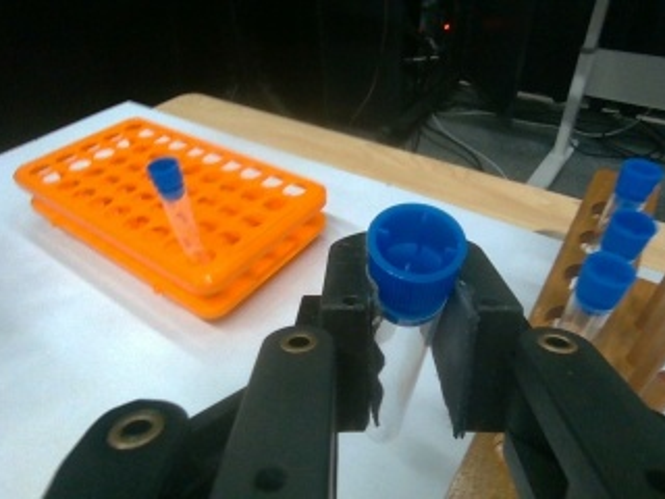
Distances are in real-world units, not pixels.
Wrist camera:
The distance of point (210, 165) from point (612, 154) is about 1.704 meters.
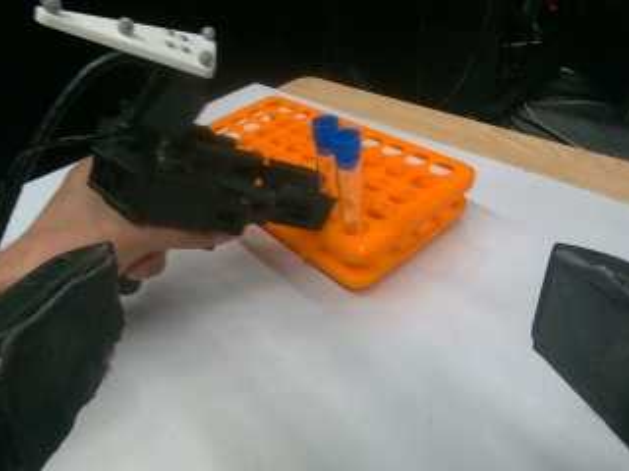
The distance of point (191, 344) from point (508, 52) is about 1.706 meters.
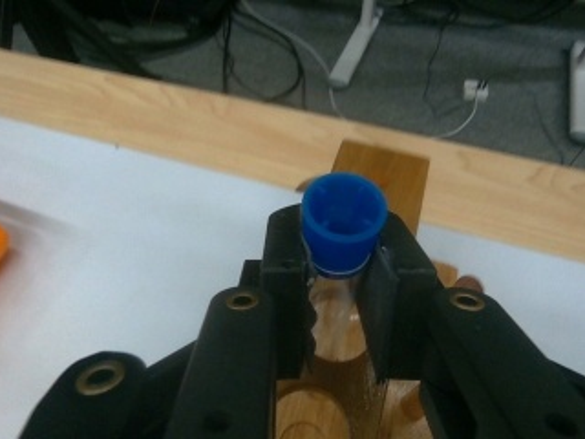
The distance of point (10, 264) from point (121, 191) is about 0.074 meters.
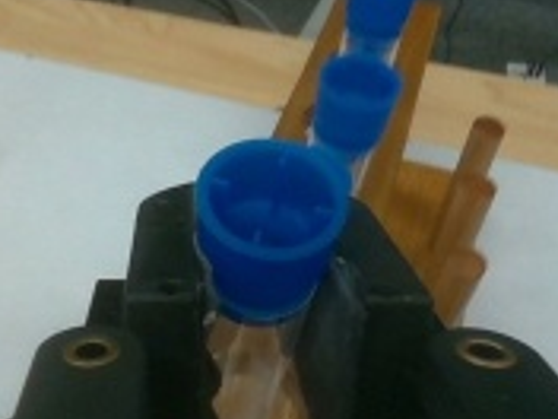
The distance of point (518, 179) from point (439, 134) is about 0.060 meters.
